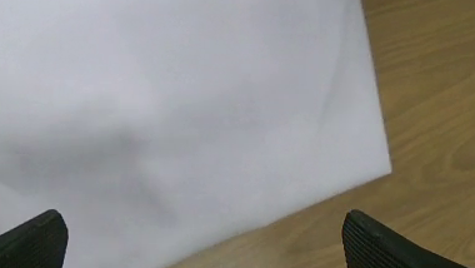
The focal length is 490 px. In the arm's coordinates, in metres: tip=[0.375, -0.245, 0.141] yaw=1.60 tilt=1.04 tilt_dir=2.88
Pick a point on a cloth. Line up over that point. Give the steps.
Cloth: pixel (125, 40)
Spot straight below the gripper: (121, 217)
Gap right in the image ~ -0.003 m
Gap up in the image ~ 0.083 m
Image right, in the arm's axes = (cos(yaw), sin(yaw)) = (cos(1.60), sin(1.60)) = (-0.029, 1.000)
Image up, in the arm's axes = (-sin(yaw), cos(yaw)) = (-1.000, -0.029)
Move = gap right * image right + gap up * image up = -0.003 * (-0.029, 1.000) + 0.083 * (-1.000, -0.029) = (-0.083, -0.005) m
New position = tip + move = (0.375, -0.245) + (-0.083, -0.005) = (0.292, -0.250) m
Distance to move = sqrt((-0.083)**2 + (-0.005)**2) = 0.083 m
Already lined up (within 0.02 m)? 0.083 >= 0.02, so no
